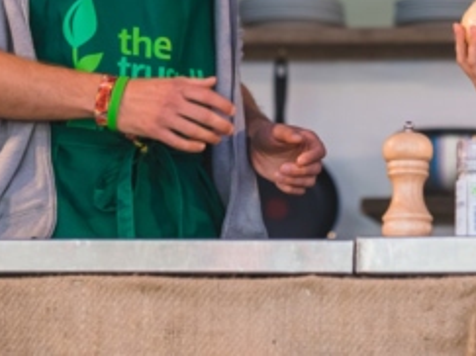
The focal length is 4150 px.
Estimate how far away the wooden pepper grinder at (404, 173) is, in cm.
414.8
